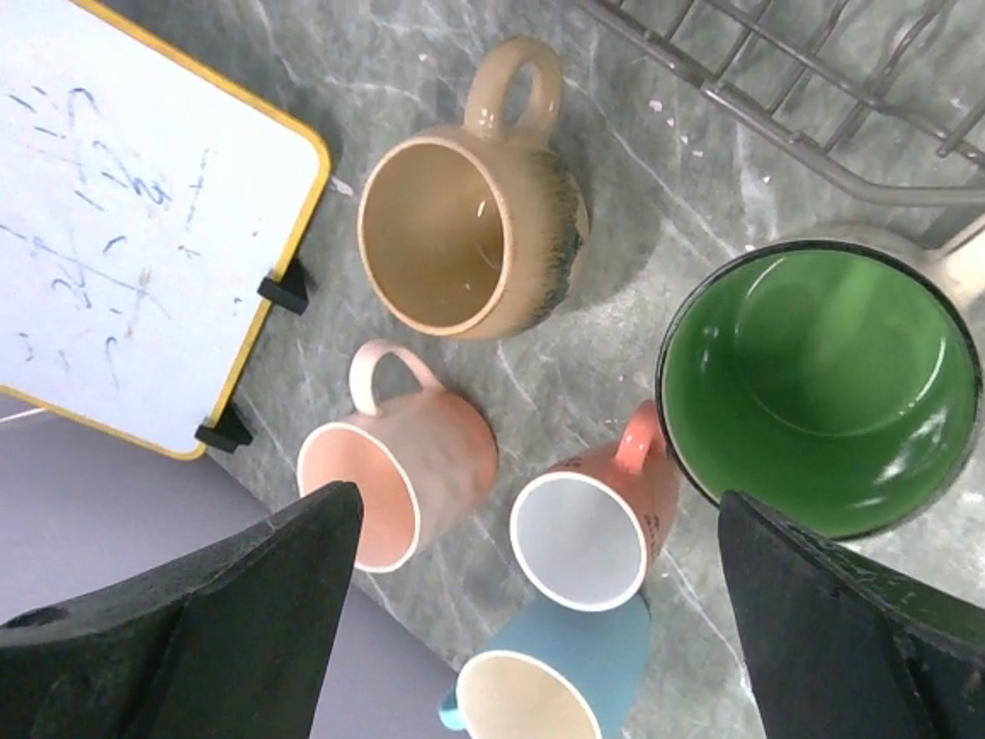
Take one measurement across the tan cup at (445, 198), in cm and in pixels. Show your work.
Physical size: about 9.9 cm
Edge pixels: (359, 214), (570, 176)
Size in pixels = sqrt((570 - 359)^2 + (214 - 176)^2) = 214 px
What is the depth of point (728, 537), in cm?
14.7
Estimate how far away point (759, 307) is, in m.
0.311
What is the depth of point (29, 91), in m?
0.361
